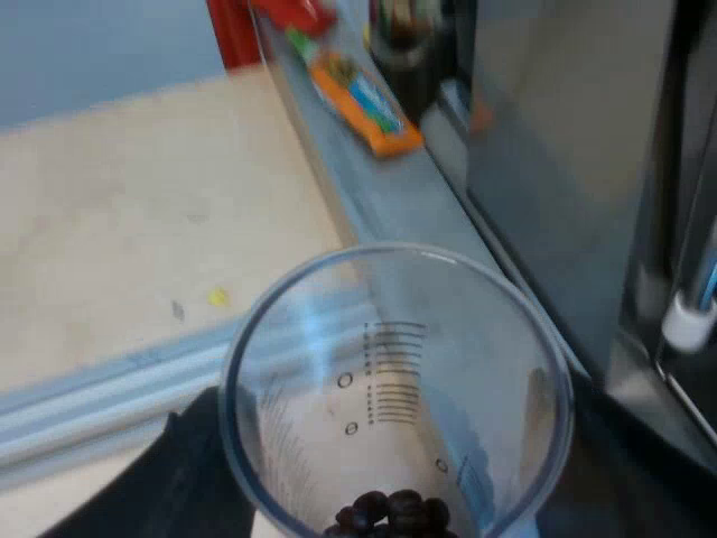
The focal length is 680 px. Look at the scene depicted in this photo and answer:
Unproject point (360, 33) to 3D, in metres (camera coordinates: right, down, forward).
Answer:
(-0.005, -0.153, 0.412)

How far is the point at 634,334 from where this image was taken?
22.3cm

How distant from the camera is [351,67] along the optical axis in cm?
37.1

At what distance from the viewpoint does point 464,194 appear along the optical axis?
1.017 feet

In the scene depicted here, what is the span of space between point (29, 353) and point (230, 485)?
11.15 inches

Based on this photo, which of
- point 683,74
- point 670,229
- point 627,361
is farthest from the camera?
point 627,361

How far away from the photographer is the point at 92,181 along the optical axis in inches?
17.00

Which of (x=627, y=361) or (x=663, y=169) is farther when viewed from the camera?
(x=627, y=361)

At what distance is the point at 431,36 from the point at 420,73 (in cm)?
2.1

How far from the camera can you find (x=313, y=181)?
0.408 metres

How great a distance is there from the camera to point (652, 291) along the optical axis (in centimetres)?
21.1

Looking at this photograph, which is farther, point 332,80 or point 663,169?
point 332,80

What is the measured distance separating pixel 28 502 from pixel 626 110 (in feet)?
0.904

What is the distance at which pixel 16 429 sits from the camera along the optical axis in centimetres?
27.9

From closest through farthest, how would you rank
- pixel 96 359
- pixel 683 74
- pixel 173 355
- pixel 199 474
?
pixel 199 474 → pixel 683 74 → pixel 173 355 → pixel 96 359

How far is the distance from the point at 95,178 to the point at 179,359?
19.4cm

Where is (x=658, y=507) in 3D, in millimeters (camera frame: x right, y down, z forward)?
(33, 25, 77)

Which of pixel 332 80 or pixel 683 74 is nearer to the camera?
pixel 683 74

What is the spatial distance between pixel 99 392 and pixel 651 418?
215 millimetres

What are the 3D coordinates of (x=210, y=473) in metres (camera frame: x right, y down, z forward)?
(-0.022, 0.026, 0.095)

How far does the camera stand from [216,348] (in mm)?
296

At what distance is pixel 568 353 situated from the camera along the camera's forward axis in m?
0.250

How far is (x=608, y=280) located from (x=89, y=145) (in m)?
0.369
